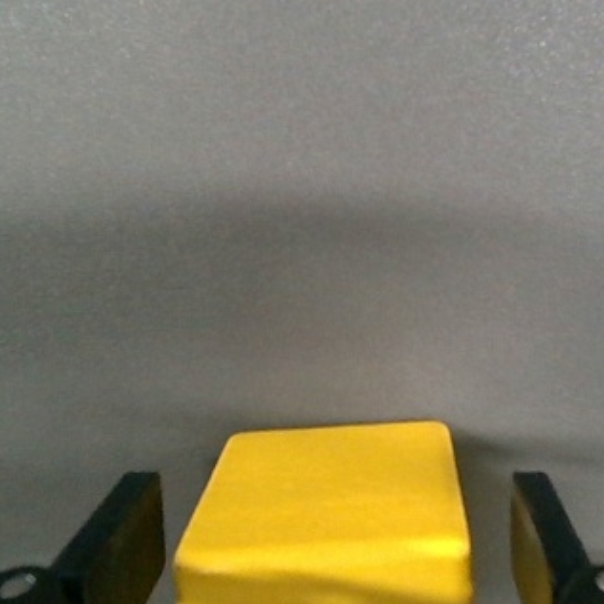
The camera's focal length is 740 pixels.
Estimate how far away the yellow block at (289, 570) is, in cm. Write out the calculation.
Physical span ≈ 4.8 cm
Opposite edges: (176, 577), (469, 560)
Apparent span = √((469 − 176)² + (577 − 560)²) = 293 px
Distance = focal length × physical span / apparent span = 740 × 4.8 / 293 = 12.1 cm
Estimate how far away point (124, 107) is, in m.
0.15
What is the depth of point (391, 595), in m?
0.12
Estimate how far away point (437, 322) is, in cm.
16.3
